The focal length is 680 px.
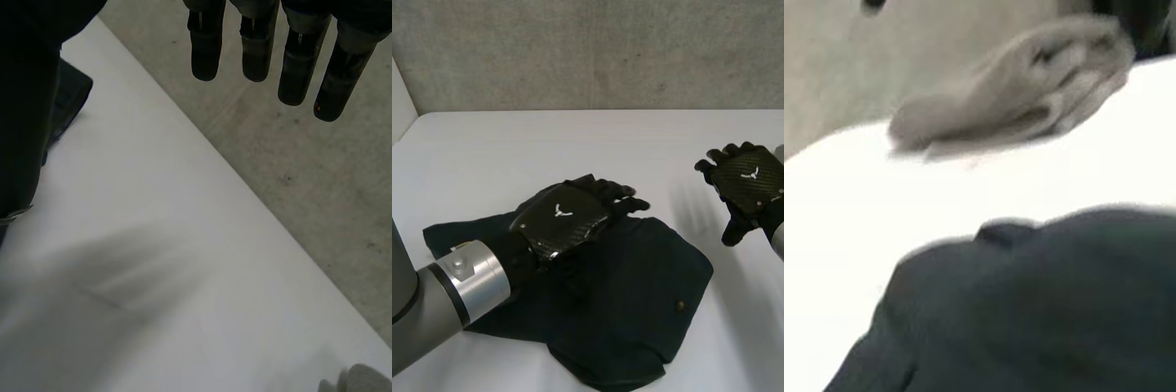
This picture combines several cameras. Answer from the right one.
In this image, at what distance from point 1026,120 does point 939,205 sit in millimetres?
127

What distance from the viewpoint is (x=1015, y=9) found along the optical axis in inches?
61.23

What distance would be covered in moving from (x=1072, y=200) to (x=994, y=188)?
91 mm

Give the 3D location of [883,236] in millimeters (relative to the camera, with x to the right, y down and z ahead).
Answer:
(-77, 32, 541)

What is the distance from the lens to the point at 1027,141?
63.6 cm

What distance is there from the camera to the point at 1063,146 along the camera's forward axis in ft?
1.951

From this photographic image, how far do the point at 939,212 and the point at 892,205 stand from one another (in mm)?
70

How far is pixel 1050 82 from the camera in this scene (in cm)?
60.0

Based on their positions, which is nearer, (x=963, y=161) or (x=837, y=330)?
(x=837, y=330)

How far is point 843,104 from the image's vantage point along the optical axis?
1.047m

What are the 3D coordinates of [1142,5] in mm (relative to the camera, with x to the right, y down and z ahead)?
(62, -73, 261)

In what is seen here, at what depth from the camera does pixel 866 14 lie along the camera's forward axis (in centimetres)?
110.7

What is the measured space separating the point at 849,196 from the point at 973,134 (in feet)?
0.451

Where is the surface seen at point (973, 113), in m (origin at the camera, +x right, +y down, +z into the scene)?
(-0.006, -0.078, 0.643)

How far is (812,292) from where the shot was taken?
0.485 metres

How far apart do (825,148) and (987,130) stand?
0.346 meters

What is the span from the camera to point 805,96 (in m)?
0.982

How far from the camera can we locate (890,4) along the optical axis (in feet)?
3.833

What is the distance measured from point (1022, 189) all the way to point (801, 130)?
530 millimetres
